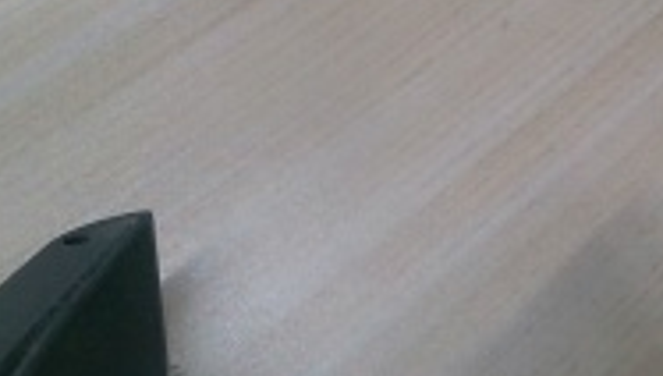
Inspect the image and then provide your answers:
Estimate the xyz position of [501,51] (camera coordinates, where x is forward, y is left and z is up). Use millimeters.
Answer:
(127, -28, 23)

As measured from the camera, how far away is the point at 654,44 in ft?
0.42

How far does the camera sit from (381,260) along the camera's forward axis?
11.2 cm

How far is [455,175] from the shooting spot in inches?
4.62

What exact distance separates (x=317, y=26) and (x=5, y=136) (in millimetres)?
50

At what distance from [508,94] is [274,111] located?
0.123 ft

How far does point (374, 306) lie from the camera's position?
0.358 ft

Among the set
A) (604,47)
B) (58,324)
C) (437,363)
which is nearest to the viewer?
(58,324)

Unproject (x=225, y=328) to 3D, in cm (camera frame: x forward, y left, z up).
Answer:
(10.7, 1.5, -1.9)

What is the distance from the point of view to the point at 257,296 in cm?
10.9

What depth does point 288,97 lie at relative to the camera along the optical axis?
0.398 ft

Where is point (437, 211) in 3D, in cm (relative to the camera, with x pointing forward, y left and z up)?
(11.5, -1.6, -0.4)

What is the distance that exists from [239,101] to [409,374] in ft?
0.16

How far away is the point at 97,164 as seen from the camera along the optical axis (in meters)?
0.12

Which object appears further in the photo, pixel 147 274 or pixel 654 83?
pixel 654 83

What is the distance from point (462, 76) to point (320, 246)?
0.122 feet

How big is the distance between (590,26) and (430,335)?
0.06 metres

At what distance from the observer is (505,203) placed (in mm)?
116

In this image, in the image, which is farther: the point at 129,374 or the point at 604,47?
the point at 604,47

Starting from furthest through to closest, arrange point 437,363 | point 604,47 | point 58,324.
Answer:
point 604,47
point 437,363
point 58,324

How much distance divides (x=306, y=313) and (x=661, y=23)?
8.0 centimetres

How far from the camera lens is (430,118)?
121mm
